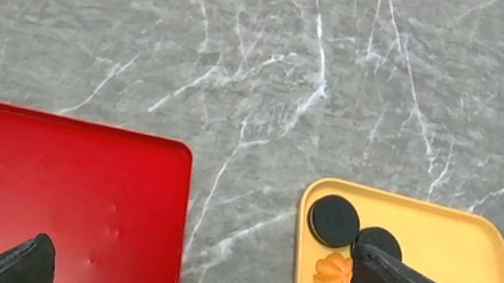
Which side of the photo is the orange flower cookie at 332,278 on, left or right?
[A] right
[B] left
A
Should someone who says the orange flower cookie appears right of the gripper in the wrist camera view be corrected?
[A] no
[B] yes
A
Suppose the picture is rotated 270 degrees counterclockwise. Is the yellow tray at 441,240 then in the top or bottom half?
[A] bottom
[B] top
A
